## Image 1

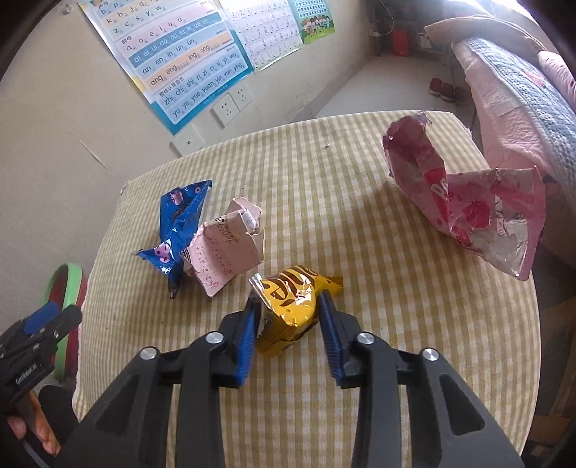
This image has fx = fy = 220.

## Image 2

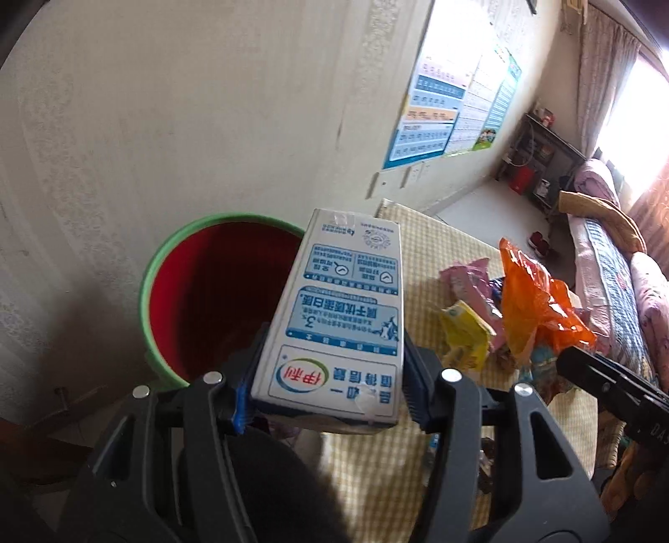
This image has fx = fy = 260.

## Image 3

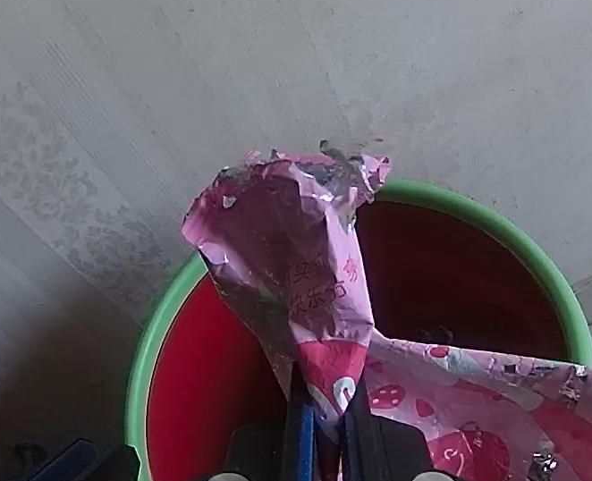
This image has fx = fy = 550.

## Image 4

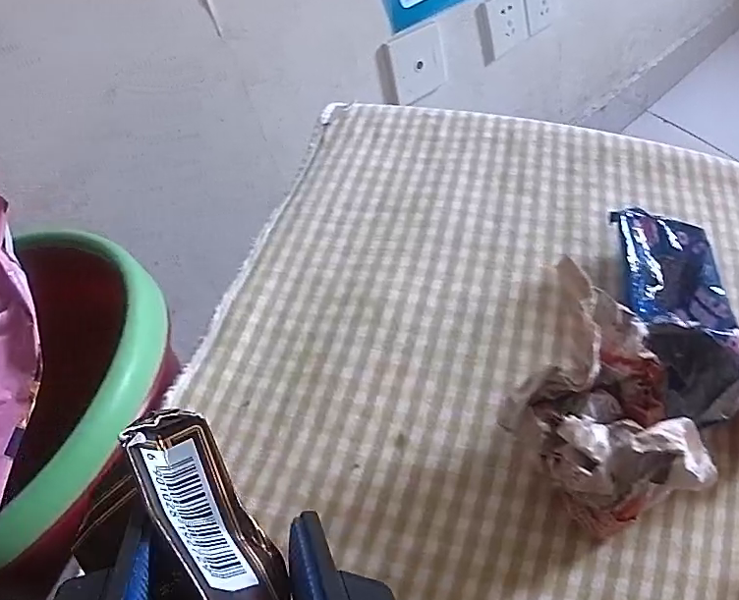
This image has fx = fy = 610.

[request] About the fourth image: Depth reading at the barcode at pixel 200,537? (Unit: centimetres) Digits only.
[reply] 10.0
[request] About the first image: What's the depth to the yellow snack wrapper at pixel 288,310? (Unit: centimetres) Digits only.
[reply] 10.1
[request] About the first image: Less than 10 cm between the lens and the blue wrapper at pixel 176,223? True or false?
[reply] false
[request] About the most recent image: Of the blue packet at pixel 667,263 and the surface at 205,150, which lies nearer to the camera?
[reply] blue packet at pixel 667,263
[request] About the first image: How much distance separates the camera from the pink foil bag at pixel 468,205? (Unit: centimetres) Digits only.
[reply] 11.7
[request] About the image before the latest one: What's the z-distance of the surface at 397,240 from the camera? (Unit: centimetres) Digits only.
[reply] 33.3
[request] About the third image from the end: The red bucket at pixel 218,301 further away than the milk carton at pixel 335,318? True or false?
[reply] true
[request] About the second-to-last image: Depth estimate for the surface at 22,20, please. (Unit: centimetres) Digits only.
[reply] 28.9
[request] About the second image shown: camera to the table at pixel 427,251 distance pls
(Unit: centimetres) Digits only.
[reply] 39.7
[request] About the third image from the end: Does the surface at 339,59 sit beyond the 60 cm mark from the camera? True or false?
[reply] false
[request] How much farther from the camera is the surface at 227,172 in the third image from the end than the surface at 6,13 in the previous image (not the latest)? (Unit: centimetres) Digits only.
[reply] 8.4
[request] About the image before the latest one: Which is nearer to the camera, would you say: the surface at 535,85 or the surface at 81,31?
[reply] surface at 81,31
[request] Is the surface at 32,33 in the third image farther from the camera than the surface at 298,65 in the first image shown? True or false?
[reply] false
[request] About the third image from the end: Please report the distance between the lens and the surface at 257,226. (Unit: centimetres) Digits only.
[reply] 33.8
